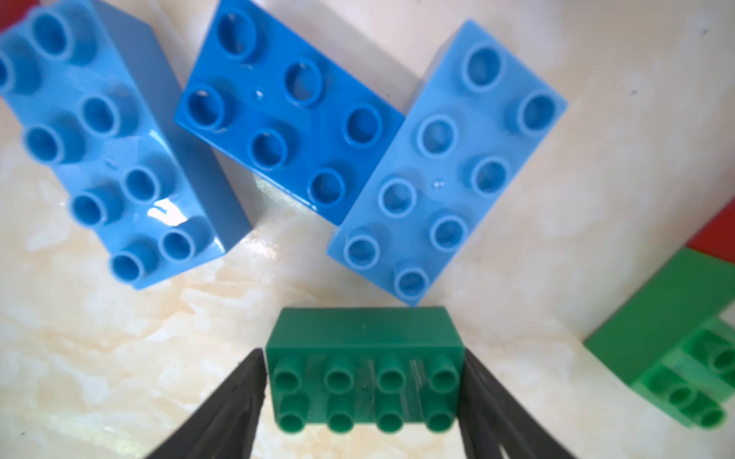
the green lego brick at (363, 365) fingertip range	2 cm
